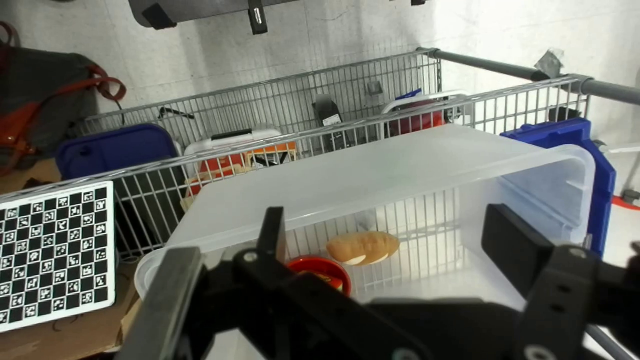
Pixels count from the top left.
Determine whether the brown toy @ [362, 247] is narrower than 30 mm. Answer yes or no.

no

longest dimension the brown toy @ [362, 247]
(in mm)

139

